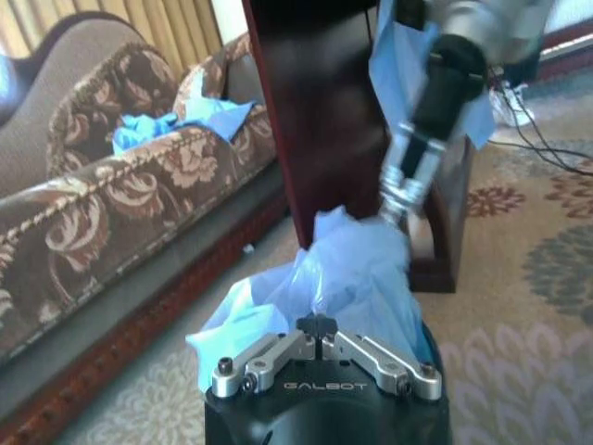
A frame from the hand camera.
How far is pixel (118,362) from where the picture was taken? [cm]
80.1 centimetres
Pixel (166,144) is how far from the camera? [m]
0.951 metres
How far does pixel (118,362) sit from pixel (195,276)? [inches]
11.5 inches
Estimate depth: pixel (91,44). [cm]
164.1 centimetres
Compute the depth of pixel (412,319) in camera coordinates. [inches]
9.1 inches
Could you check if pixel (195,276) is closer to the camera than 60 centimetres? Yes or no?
No
